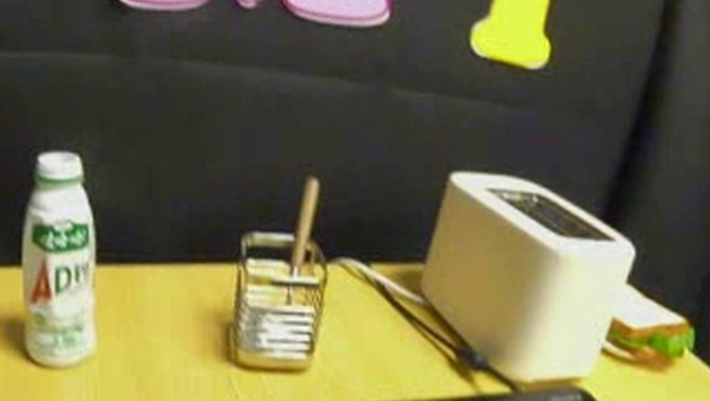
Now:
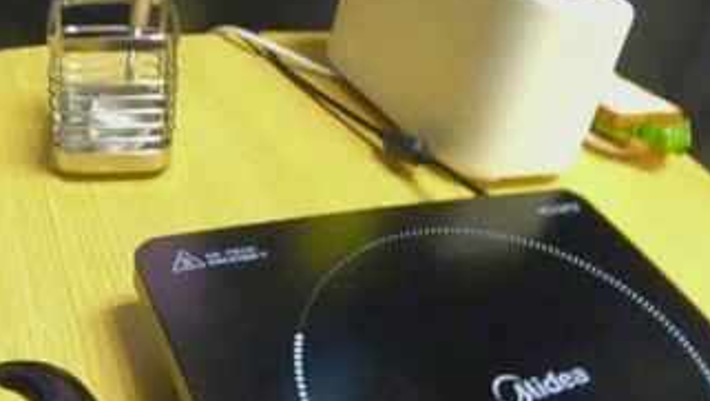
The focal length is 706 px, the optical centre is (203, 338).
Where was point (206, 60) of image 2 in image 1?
[335, 287]
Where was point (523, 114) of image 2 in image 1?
[550, 336]
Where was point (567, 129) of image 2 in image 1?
[583, 346]
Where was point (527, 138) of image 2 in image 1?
[553, 353]
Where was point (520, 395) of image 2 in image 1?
out of view
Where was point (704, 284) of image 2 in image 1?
out of view
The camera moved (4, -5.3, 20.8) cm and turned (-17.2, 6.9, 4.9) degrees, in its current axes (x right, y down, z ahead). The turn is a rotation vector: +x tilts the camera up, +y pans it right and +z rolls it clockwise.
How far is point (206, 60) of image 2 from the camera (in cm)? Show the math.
Same point in image 1: (335, 287)
Lens distortion: too large to triangulate
Estimated depth ≈ 55.4 cm
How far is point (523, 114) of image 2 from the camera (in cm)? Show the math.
Same point in image 1: (550, 336)
Lens distortion: too large to triangulate
Estimated depth ≈ 38.4 cm
